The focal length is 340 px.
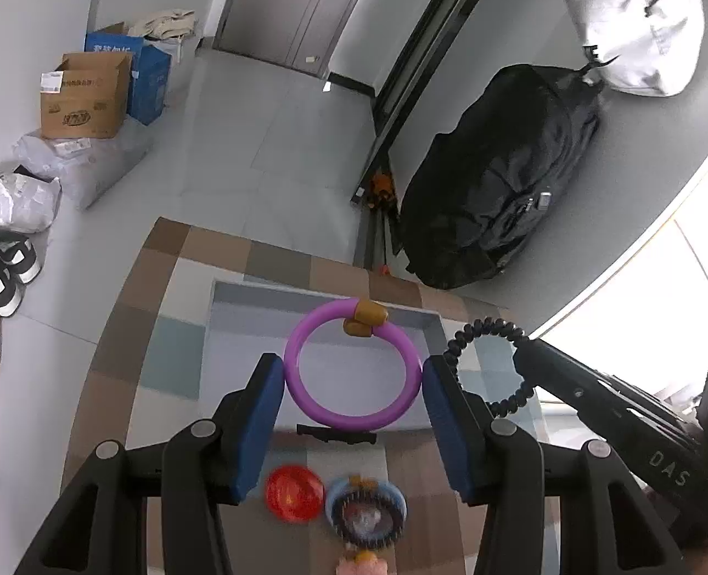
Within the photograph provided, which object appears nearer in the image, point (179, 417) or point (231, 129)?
point (179, 417)

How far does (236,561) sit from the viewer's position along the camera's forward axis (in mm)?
149

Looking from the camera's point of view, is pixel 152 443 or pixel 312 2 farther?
pixel 312 2

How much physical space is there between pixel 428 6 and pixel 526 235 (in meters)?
1.85

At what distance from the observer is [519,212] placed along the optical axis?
46.4cm

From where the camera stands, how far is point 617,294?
409 mm

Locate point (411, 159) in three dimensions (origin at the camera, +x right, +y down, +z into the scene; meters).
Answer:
(0.210, -0.460, 1.152)

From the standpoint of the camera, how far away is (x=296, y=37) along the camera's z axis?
1.79m

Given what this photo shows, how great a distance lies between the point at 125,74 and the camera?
0.66 m

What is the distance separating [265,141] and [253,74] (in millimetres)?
854

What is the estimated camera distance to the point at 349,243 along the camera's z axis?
1.05 metres

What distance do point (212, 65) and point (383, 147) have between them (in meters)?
1.42

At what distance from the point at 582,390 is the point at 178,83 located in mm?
1568

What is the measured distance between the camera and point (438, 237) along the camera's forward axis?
56.8 centimetres

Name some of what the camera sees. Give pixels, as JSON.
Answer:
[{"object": "purple ring", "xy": [352, 411]}, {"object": "empty box", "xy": [321, 346]}]

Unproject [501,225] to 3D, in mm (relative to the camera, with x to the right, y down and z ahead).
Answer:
(232, -96, 492)

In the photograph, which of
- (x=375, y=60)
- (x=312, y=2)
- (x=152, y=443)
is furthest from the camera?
(x=375, y=60)

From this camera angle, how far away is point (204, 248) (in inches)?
11.41
